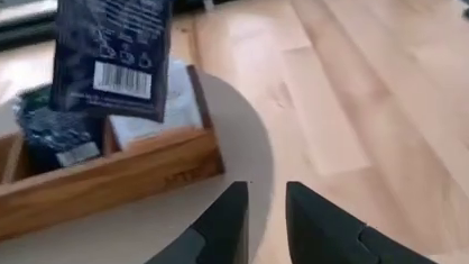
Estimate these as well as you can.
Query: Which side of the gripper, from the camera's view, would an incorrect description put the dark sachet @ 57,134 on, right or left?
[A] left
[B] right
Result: [B] right
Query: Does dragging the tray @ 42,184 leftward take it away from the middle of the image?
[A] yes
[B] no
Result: [A] yes
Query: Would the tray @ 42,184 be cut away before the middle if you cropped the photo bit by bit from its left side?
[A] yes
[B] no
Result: [A] yes
